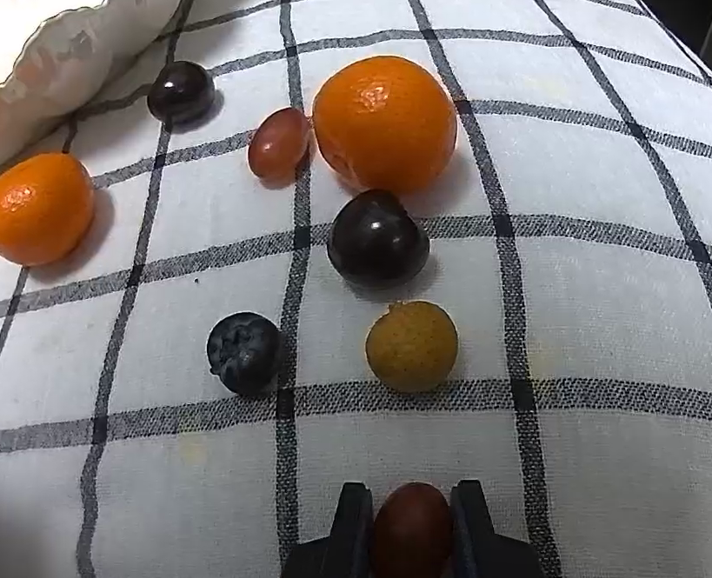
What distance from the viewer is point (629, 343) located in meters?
0.126

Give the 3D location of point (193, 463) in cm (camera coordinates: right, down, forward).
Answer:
(-4.5, 4.6, 13.6)

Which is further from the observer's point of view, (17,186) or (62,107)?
(62,107)

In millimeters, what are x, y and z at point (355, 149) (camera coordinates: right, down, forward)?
(-1, -39, 147)

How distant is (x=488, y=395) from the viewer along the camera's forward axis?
0.430ft

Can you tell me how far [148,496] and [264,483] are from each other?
3.6cm

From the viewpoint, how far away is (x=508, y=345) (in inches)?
5.39

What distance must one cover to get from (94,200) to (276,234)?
0.076m

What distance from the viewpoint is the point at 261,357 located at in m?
0.137

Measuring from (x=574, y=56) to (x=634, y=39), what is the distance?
0.113ft

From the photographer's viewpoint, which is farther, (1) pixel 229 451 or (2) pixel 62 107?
(2) pixel 62 107

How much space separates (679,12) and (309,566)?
54.6cm

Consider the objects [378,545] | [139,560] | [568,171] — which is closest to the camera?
[378,545]

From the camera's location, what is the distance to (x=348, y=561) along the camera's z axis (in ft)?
0.263

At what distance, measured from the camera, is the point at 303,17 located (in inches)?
9.31

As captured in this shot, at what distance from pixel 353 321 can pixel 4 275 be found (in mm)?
154

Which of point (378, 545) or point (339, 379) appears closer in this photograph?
point (378, 545)

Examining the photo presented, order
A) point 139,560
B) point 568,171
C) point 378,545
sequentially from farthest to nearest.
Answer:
point 568,171
point 139,560
point 378,545

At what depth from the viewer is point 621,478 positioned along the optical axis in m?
0.109

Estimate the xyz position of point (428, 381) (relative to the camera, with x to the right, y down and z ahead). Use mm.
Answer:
(17, 22, 126)

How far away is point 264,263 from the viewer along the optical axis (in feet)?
0.545

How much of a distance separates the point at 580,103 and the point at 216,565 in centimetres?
18.8

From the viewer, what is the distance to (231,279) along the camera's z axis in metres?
0.165
